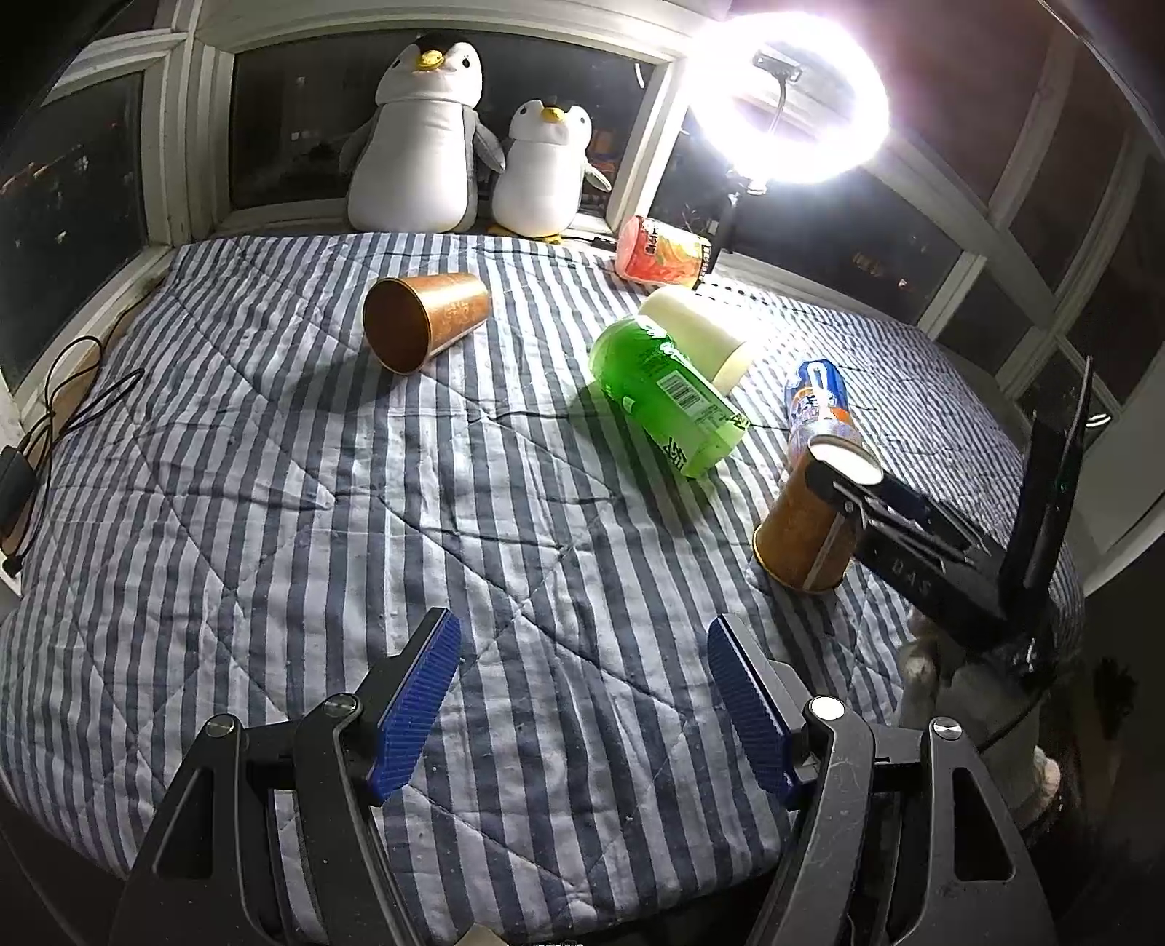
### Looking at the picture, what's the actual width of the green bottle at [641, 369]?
roughly 5.5 centimetres

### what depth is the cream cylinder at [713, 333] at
roughly 34.5 centimetres

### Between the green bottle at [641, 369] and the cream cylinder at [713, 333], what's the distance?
roughly 9.0 centimetres

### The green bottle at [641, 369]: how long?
roughly 12.6 centimetres

